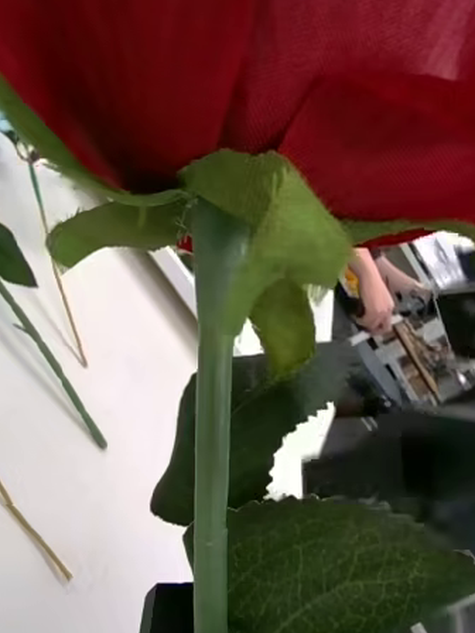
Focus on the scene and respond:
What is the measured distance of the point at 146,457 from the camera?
1.532ft

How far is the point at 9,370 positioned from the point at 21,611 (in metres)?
0.157

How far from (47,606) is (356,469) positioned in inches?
7.71

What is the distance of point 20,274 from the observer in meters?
0.366

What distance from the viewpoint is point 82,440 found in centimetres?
41.1

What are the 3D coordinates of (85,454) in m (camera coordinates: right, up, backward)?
(-0.113, -0.103, -0.407)

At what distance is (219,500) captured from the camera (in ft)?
0.278

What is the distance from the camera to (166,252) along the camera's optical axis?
2.068ft

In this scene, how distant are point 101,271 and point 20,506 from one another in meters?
0.279

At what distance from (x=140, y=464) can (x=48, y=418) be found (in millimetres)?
98

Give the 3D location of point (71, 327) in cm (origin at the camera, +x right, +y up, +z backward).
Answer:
(-14.3, -0.9, -47.1)

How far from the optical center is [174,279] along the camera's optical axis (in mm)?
639

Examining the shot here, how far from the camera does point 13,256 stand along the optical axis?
1.194ft

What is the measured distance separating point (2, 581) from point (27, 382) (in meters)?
0.139

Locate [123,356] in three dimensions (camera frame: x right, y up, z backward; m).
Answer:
(-0.106, -0.038, -0.515)

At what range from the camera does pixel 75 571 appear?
1.131 ft

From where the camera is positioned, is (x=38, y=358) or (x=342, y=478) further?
(x=38, y=358)

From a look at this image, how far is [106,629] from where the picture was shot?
0.341 meters

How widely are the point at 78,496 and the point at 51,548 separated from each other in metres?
0.046
